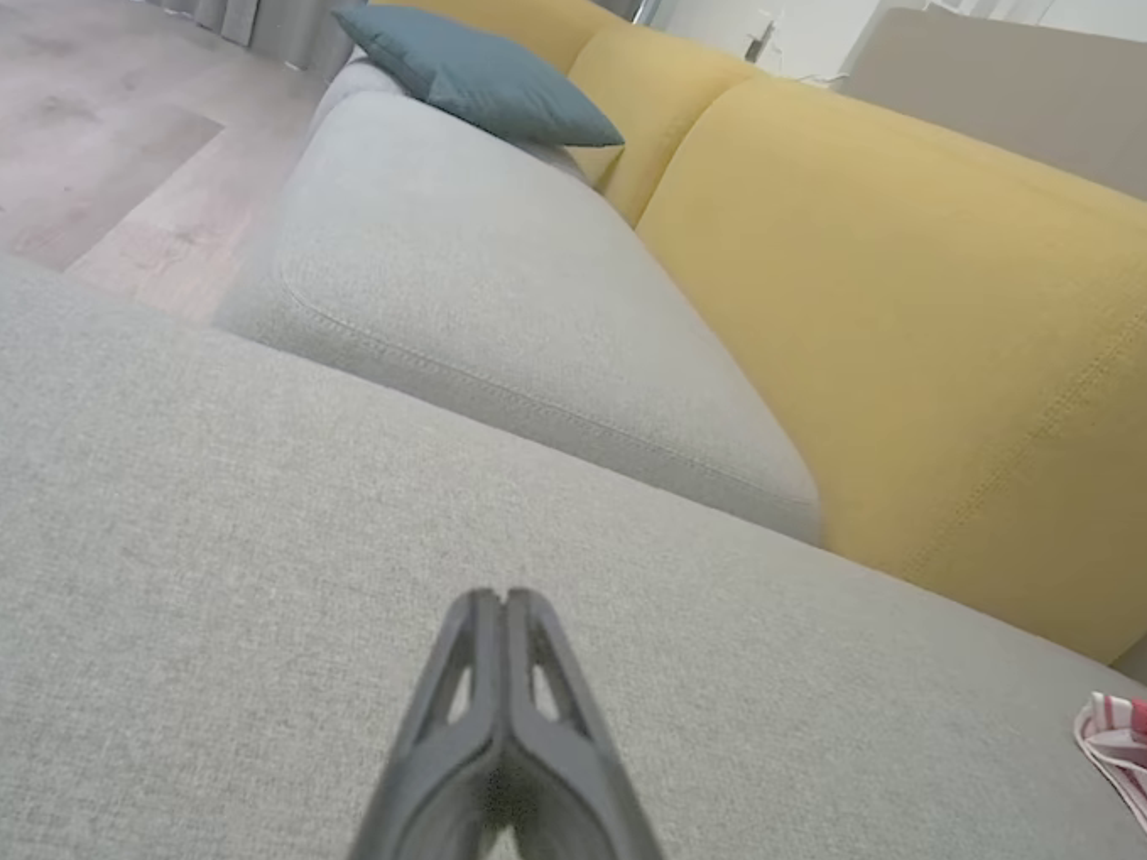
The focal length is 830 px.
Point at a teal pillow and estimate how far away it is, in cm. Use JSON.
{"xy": [463, 70], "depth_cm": 153.4}
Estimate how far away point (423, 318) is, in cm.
64.5
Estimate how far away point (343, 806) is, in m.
0.23
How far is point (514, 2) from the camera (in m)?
2.47
